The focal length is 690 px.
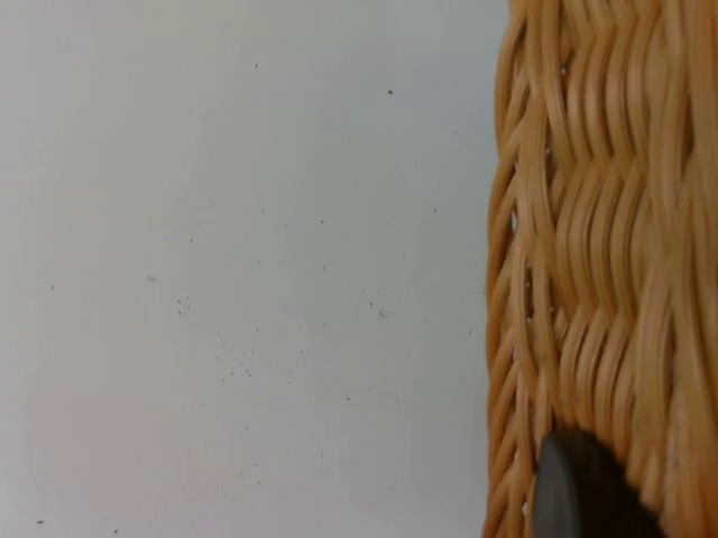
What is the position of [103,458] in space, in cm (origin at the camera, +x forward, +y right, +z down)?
(21.7, -8.1, 5.6)

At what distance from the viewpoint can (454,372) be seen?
10.79 inches

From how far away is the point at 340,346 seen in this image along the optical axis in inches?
9.90

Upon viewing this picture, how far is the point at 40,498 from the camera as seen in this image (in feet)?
0.686

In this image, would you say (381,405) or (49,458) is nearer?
(49,458)

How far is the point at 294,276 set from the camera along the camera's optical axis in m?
0.242

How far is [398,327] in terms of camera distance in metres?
0.262

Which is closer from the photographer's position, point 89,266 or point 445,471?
point 89,266

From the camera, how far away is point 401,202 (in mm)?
259

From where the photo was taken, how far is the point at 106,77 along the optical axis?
8.25 inches

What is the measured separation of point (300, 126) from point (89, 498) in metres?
0.139

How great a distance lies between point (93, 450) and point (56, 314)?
0.144 ft

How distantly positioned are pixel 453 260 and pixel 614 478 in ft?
0.579

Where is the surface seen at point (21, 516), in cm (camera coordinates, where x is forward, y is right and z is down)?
(20.6, -10.2, 7.0)

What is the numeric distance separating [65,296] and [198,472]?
0.072 meters

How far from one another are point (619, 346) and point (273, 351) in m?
0.154

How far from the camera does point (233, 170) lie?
0.753 feet

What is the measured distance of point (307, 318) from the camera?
0.245 meters

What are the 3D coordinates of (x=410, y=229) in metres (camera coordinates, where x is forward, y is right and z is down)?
(0.261, 0.018, -0.020)

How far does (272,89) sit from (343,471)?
0.140 meters
